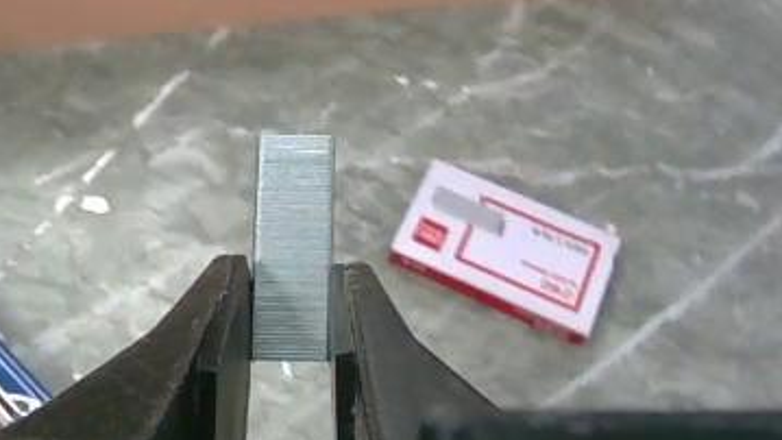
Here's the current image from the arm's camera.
- length estimate for the white-and-red box (cm): 7.0
- depth reading for the white-and-red box (cm): 31.1
